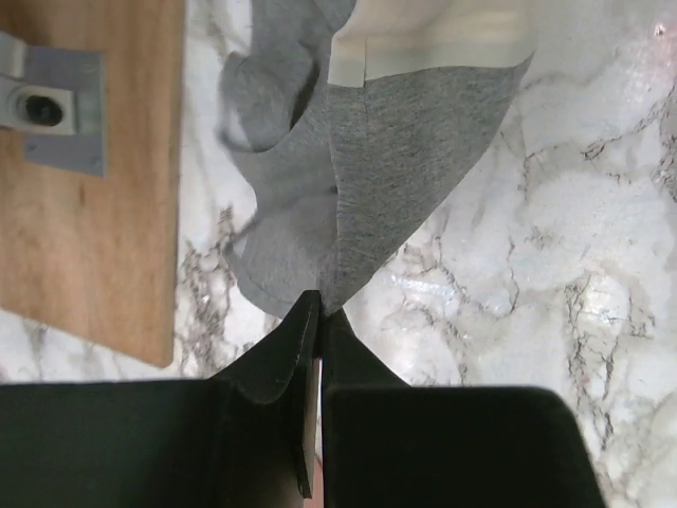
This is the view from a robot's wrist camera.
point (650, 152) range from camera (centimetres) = 24.3
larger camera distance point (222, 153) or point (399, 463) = point (222, 153)
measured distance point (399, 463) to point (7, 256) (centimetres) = 53.0
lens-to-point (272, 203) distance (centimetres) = 31.5
